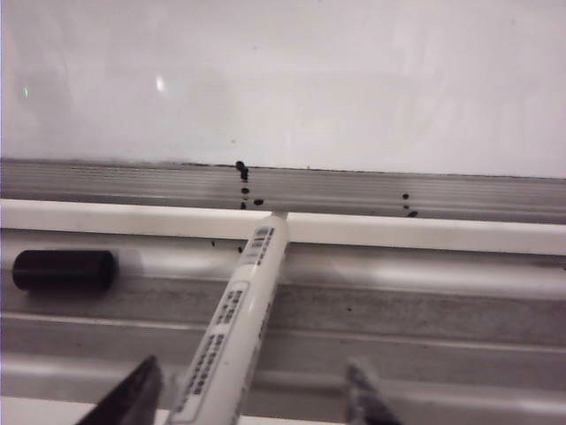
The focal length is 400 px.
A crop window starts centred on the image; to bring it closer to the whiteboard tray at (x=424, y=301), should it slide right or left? right
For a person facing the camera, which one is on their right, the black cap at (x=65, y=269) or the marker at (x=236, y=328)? the black cap
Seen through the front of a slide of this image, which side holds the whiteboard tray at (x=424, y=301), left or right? right
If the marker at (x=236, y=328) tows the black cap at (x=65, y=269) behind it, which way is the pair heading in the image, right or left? right
